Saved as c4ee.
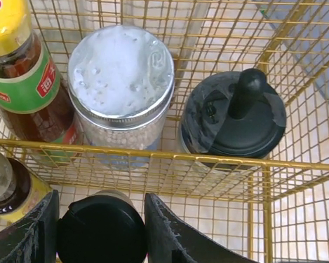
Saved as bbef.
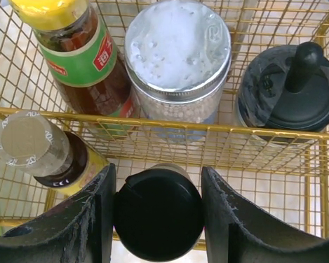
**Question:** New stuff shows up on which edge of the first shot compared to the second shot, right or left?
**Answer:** Right.

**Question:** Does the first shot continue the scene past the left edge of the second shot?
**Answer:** No.

